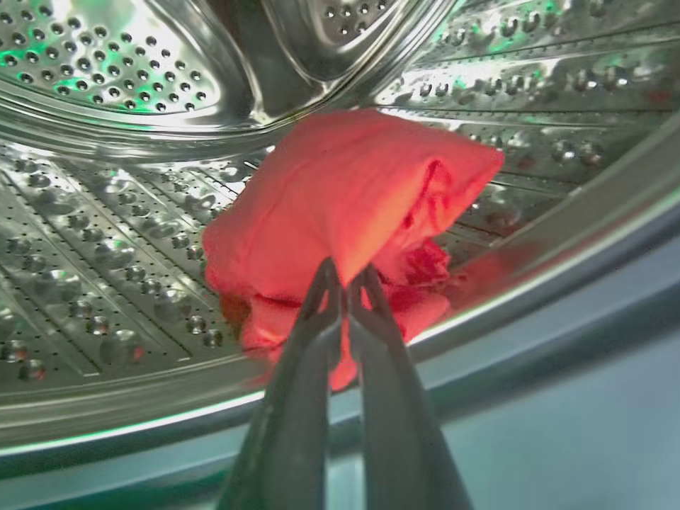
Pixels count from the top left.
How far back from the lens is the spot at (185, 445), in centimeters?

14.2 cm.

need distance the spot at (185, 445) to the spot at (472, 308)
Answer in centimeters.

12.9 cm.

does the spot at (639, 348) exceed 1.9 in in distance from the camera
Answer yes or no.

Yes.

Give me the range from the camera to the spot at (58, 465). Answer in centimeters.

12.5 cm.

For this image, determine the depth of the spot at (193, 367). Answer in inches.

6.6 in.

